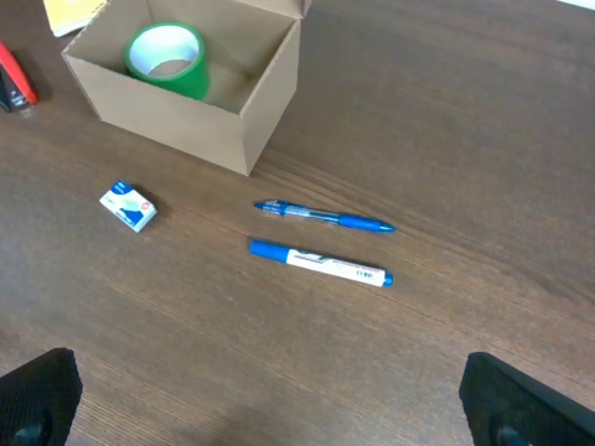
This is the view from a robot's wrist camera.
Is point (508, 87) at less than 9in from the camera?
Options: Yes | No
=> No
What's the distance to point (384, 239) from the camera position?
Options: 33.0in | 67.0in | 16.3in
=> 16.3in
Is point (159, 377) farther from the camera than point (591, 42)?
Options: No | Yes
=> No
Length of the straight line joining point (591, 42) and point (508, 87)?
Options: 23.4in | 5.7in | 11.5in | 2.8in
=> 5.7in
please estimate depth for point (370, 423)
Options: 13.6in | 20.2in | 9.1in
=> 13.6in
